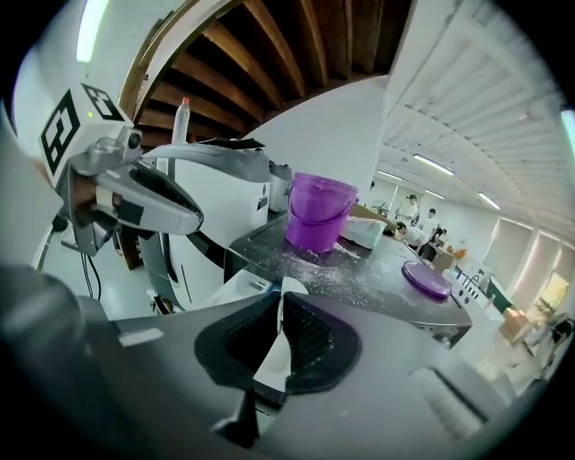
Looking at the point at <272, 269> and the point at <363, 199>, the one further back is the point at <363, 199>.
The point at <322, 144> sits 1.31 m from the camera.
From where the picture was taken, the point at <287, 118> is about 1.31 m away.
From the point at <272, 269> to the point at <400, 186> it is 6.08 m.
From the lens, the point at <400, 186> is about 4.13 m away.
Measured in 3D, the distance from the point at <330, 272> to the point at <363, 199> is 1.44 m.
